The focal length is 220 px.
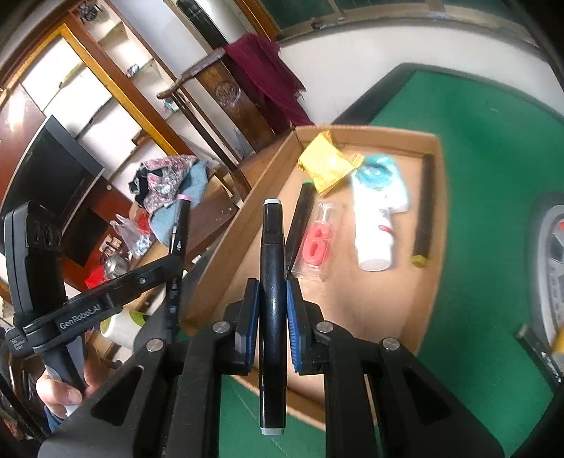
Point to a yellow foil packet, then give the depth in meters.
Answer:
(326, 166), 0.233 meters

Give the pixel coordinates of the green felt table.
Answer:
(494, 141)

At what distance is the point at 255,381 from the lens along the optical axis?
5.46 inches

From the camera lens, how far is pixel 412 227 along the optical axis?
0.17m

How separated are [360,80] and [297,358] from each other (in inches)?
59.99

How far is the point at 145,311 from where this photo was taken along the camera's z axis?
4.606ft

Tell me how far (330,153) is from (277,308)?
0.19 m

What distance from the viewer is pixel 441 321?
12.3cm

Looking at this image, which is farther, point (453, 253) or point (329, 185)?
point (329, 185)

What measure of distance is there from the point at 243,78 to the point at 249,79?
24 millimetres

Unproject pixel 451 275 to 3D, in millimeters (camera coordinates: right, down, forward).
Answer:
(155, 37, 137)

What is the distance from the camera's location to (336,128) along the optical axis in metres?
0.25

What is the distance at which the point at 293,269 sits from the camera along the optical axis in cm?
20.3

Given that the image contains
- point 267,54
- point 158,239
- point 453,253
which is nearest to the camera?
point 453,253

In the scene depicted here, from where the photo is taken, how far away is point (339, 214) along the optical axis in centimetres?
21.7

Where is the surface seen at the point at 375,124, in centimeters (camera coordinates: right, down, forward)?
(16.7, -17.3, 28.8)

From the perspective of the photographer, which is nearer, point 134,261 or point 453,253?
point 453,253

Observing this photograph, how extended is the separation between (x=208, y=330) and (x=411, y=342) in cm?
14.3

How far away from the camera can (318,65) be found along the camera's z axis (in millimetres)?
1152
